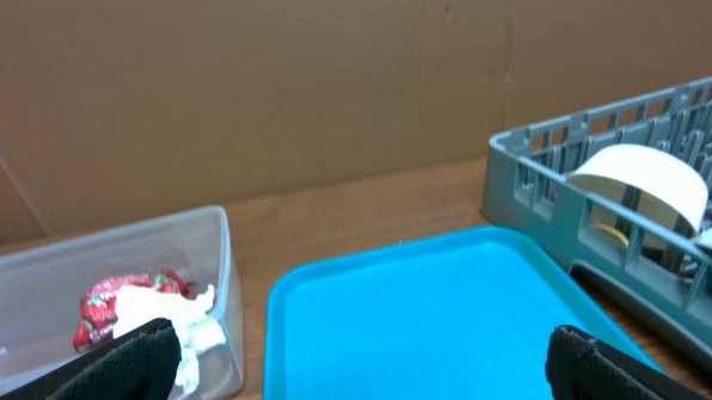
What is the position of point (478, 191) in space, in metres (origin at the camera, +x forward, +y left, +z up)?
(0.578, -0.184, 0.012)

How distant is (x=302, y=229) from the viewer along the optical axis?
0.552 metres

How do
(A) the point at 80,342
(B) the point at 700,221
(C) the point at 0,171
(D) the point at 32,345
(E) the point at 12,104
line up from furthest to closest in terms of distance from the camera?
1. (C) the point at 0,171
2. (E) the point at 12,104
3. (D) the point at 32,345
4. (A) the point at 80,342
5. (B) the point at 700,221

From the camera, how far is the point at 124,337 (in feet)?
0.261

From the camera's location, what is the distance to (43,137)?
581 mm

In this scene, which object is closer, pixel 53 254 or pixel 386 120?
pixel 53 254

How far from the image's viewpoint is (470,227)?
503 millimetres

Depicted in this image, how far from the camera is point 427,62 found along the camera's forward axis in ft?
1.949

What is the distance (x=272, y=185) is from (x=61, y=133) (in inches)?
12.47

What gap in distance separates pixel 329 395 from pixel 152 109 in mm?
482

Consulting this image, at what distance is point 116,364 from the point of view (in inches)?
2.87

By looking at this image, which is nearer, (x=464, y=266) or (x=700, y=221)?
(x=700, y=221)

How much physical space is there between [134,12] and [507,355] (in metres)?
0.602

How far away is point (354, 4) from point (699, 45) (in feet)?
1.947

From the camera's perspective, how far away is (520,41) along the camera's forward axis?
0.598 meters

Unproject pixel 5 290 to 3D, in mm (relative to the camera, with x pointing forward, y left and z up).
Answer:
(406, 364, -94)

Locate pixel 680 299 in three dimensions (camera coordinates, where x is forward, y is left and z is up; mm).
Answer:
(291, -251, -77)

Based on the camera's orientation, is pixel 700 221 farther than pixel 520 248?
No

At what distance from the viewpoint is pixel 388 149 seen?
654mm

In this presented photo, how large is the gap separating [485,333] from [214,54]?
50.1cm

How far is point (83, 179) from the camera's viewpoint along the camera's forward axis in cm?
61.7

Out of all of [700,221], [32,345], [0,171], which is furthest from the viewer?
[0,171]

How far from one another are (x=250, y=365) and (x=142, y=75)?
43.5 cm
